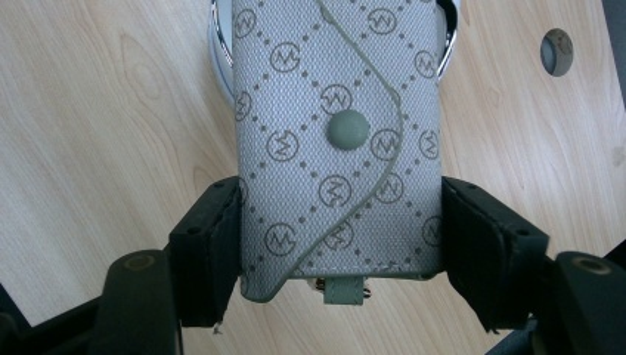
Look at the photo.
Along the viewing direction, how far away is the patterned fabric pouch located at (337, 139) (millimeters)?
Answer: 76 mm
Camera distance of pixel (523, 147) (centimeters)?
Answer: 32.8 cm
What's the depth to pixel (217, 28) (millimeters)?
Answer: 163 mm
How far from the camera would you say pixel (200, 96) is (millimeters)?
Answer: 226 mm
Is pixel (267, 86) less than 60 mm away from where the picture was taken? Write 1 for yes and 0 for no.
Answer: 0
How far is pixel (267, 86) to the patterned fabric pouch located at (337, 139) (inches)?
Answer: 0.8 in
